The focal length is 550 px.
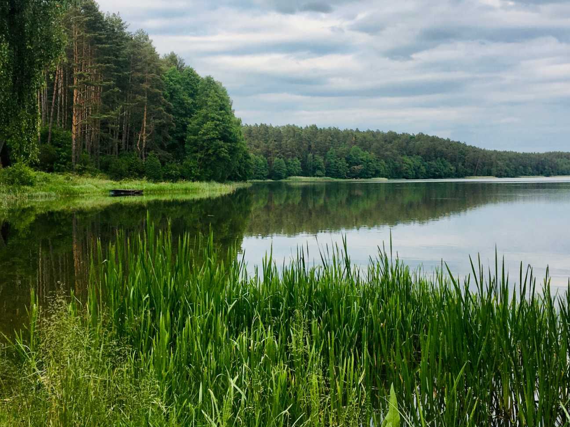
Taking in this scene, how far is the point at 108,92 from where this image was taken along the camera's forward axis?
5340 centimetres

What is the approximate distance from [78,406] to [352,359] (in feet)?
6.59

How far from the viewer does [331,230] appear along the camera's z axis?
23.3 m

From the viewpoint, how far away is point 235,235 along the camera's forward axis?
67.6 feet

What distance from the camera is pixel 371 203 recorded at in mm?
41277

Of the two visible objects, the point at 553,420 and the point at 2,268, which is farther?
the point at 2,268

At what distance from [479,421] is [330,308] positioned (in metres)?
2.02

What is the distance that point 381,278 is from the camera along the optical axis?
706 centimetres

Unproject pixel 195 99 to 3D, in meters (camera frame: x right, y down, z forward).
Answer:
(-11.90, -15.35, 73.32)

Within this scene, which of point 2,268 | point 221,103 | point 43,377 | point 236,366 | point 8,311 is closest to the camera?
point 43,377

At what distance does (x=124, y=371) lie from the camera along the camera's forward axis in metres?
4.56

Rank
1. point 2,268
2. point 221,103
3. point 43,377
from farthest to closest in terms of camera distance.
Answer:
1. point 221,103
2. point 2,268
3. point 43,377

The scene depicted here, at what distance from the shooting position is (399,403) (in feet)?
16.8

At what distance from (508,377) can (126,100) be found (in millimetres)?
58141

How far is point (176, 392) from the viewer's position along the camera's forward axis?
4.66 m

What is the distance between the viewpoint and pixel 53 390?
4.23m

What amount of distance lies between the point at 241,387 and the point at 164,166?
57.2m

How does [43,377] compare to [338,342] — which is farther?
[338,342]

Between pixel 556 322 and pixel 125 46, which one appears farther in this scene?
pixel 125 46

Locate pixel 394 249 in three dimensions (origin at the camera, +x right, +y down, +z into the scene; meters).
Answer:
(3.52, 1.13, 17.79)

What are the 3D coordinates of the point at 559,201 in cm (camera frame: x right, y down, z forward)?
(2052, -91, 4081)

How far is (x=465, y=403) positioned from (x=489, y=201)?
4009cm

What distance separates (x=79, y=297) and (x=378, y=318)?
6.36 meters
